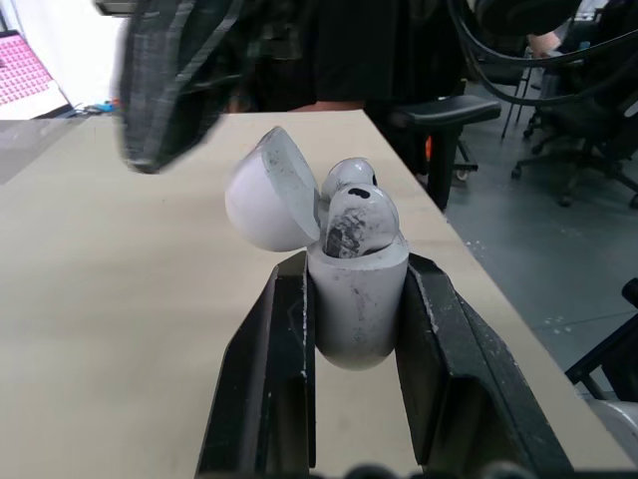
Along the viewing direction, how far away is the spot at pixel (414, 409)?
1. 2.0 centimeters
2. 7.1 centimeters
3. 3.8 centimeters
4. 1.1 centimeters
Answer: 2
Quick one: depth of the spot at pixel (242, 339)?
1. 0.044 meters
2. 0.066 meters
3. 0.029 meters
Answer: 2
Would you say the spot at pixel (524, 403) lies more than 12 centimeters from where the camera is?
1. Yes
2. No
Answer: 2
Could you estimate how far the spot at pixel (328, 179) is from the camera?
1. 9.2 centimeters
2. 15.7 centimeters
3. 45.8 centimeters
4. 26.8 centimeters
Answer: 1
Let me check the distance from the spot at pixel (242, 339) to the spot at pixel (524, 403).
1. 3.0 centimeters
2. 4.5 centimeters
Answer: 2
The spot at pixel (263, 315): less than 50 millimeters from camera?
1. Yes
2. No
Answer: 2
